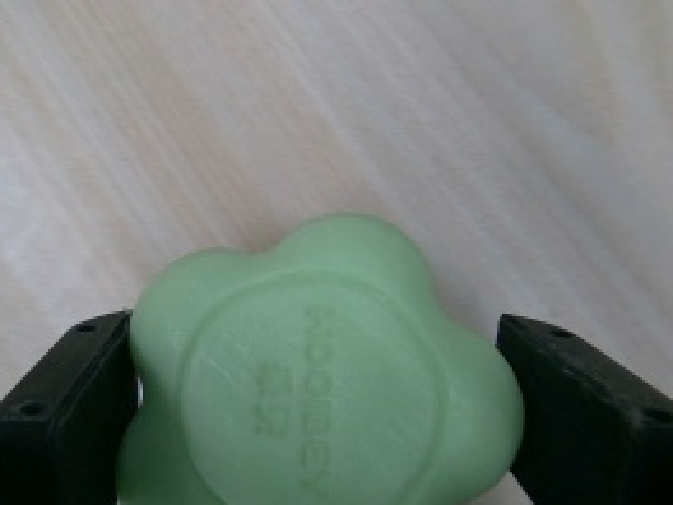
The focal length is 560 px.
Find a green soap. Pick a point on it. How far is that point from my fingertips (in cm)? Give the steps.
Where the fingertips would meet: at (303, 338), depth ≈ 11.2 cm
Green soap: at (325, 427), depth ≈ 7.3 cm
Ahead = object depth - fingertip depth = 7.3 - 11.2 = -3.9 cm
Right of the fingertips ≈ 0.0 cm
Down from the fingertips ≈ 0.9 cm
Straight-line distance = √(ahead² + right² + down²) = √((-3.9)² + 0.0² + 0.9²) = 4.0 cm
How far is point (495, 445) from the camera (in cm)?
7.5
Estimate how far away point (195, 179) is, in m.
0.129
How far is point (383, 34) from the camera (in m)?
0.125
